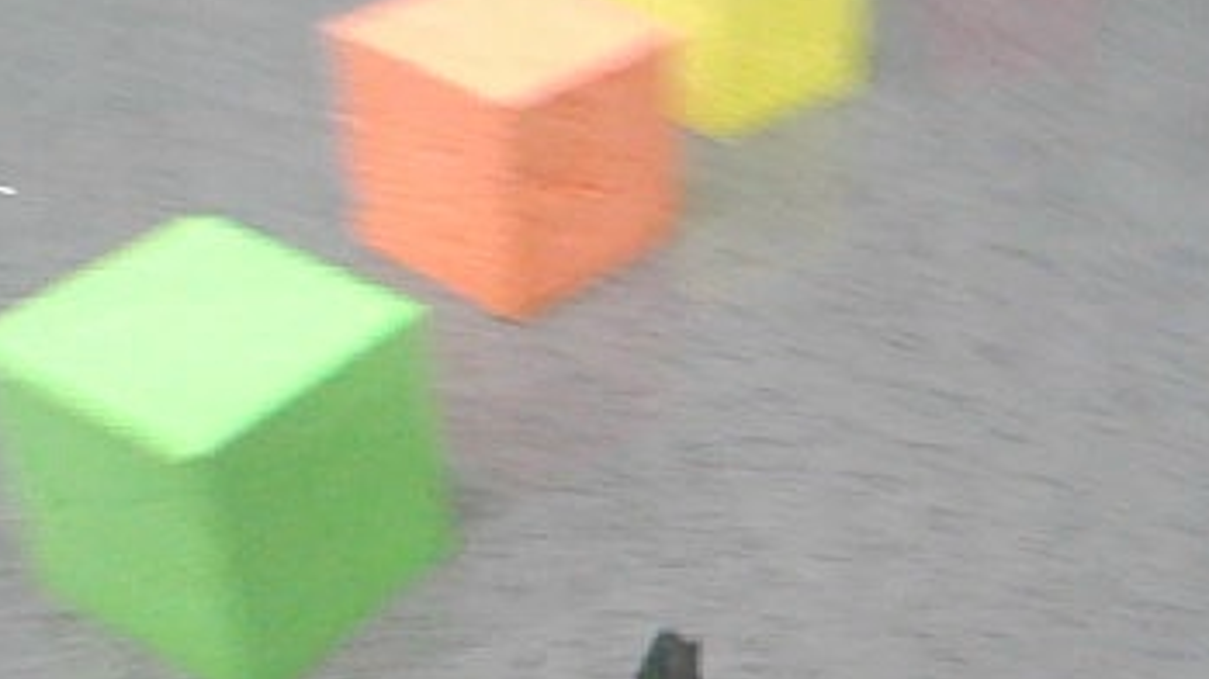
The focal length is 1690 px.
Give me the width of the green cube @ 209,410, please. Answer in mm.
about 90 mm
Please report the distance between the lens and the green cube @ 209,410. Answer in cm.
about 29.7 cm
